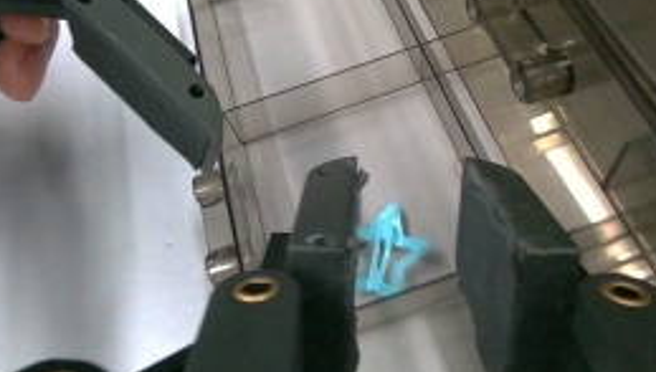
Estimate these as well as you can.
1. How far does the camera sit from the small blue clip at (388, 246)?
15.7 centimetres.
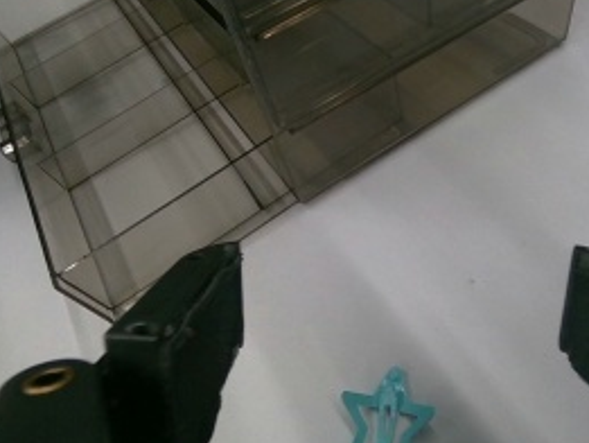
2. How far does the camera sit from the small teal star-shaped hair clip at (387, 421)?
13.0 centimetres.
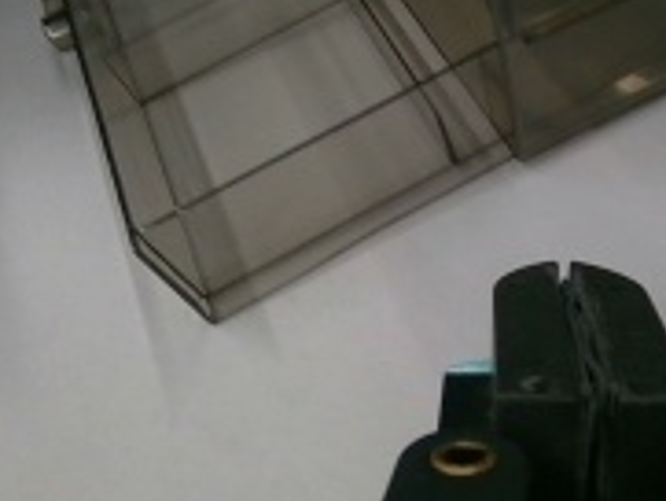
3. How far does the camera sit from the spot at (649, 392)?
6.8 centimetres.
